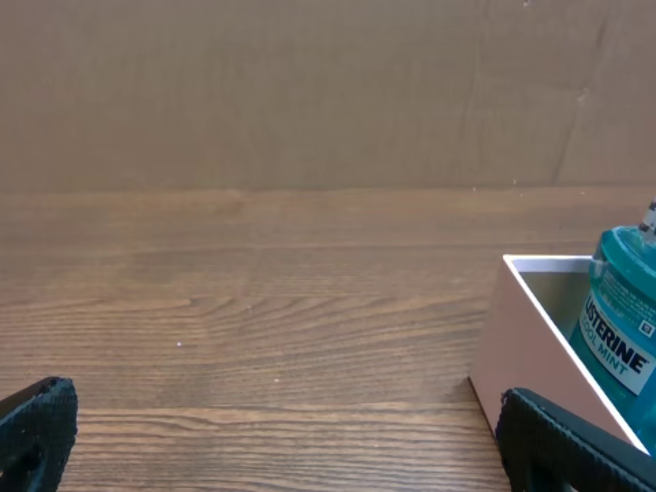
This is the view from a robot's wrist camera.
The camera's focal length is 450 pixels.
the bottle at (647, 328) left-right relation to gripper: Right.
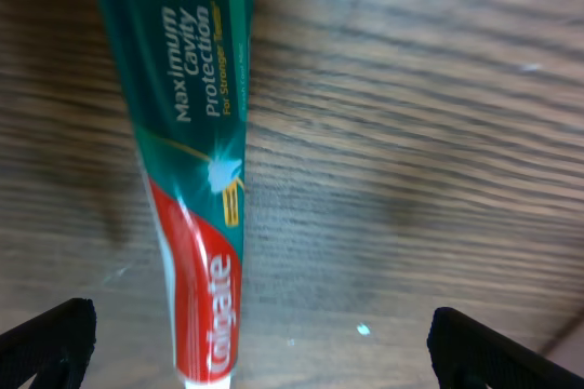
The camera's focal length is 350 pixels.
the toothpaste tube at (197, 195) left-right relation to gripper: Left.
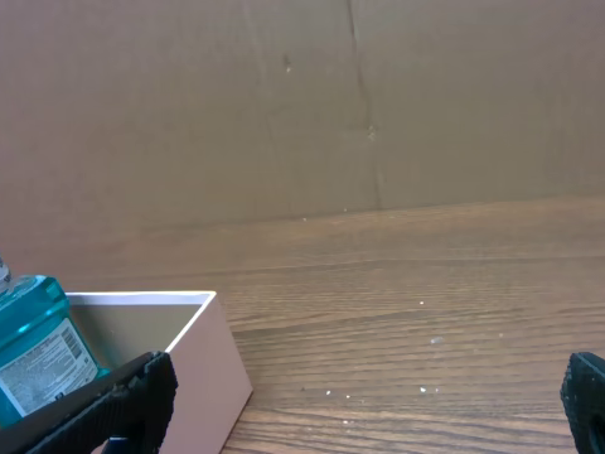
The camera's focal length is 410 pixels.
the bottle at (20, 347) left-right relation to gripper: Left.
